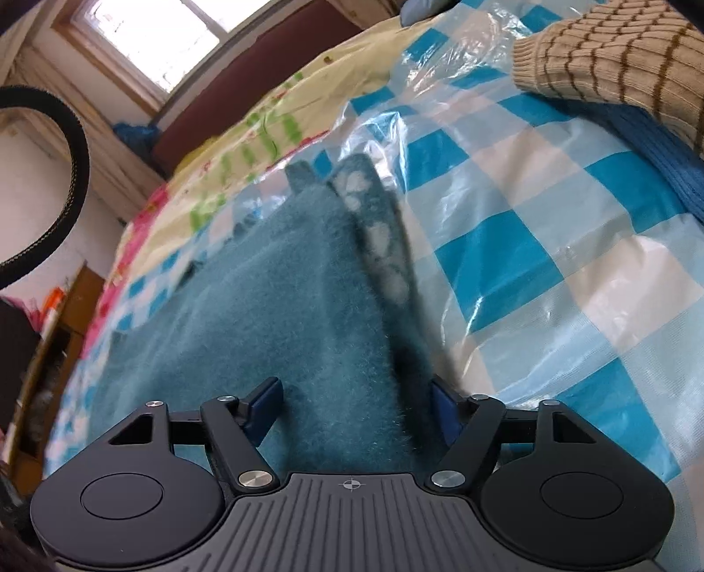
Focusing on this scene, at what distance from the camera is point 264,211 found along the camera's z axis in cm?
36.6

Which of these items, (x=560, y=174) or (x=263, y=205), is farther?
(x=263, y=205)

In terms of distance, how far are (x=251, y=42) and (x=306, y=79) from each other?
171.4cm

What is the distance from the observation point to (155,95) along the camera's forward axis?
1.666 meters

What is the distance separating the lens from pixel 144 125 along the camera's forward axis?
5.682 feet

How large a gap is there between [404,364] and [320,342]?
3.9 cm

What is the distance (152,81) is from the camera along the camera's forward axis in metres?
1.627

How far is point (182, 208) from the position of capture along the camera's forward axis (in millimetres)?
619

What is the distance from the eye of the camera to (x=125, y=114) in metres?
1.625

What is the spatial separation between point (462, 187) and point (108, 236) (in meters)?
2.569

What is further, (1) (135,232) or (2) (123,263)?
(1) (135,232)

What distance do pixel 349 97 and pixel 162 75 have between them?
7.479ft

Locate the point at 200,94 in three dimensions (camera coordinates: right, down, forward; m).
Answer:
(-0.959, -1.339, 1.590)

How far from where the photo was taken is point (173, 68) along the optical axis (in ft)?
5.258

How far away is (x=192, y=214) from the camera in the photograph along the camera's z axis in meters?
0.563

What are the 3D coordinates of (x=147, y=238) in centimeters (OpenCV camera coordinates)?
(-64.7, -21.8, 87.3)

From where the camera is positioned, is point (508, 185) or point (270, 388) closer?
point (270, 388)

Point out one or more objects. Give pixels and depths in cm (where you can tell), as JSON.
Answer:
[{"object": "beige striped knit", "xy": [616, 57]}, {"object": "garment", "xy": [273, 317], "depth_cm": 17.2}]
